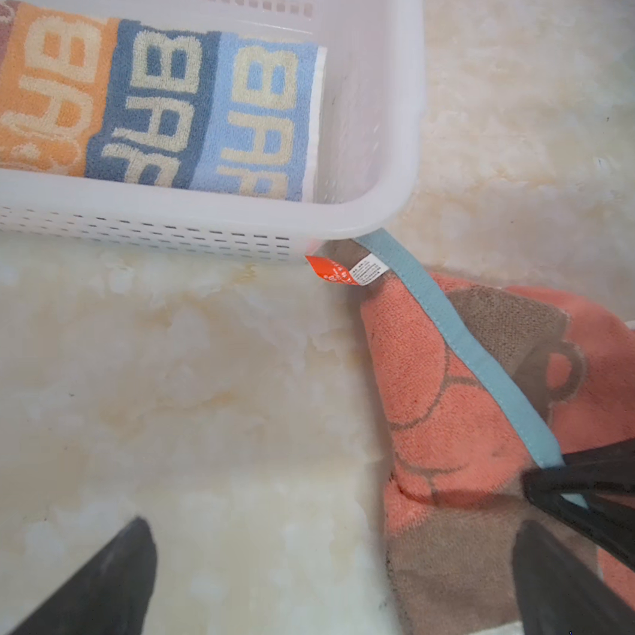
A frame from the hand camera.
> Which lateral direction should the end effector move to get clear of the white care label seen at x=369, y=270?
left
> Is the orange tag seen at x=321, y=270 located at a straight-line distance of at most 300 mm from the gripper's fingertips?
Yes
